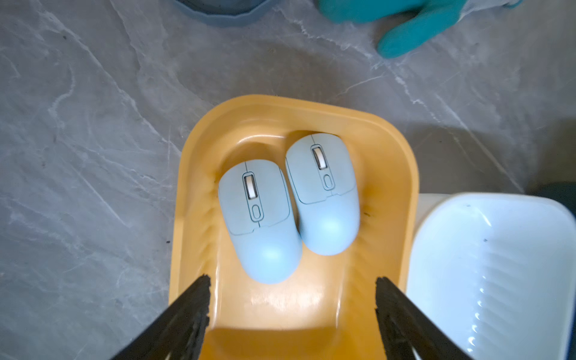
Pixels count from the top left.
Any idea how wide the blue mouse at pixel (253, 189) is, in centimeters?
I'd estimate 5.5 centimeters.
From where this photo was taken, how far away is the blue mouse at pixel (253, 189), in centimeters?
16.7 centimeters from the camera.
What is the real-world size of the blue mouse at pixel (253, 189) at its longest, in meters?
Best guess, 0.100 meters.
